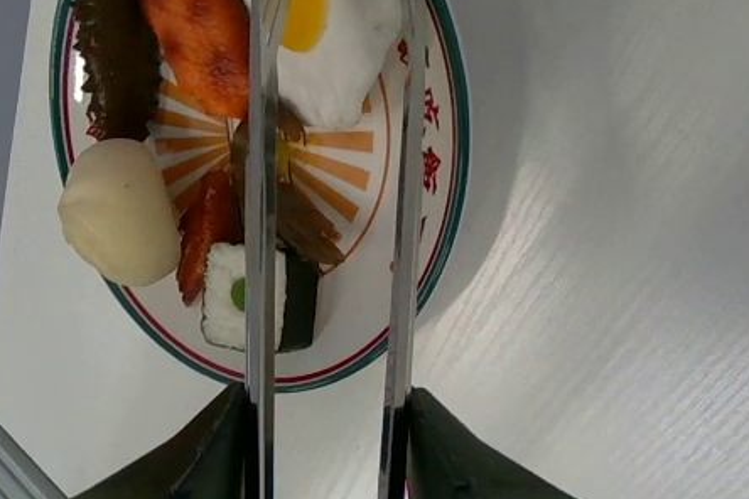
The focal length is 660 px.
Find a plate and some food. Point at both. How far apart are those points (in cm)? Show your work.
Plate: at (346, 167), depth ≈ 23.9 cm
Food: at (118, 218), depth ≈ 24.4 cm
Offset across the image ≈ 8.6 cm
Depth offset = 24.4 − 23.9 = 0.5 cm
Straight-line distance = √(offset across the image² + depth offset²) = √(8.6² + 0.5²) = 8.6 cm
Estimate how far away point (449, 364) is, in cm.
24.6
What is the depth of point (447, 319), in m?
0.24
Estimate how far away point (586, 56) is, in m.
0.19
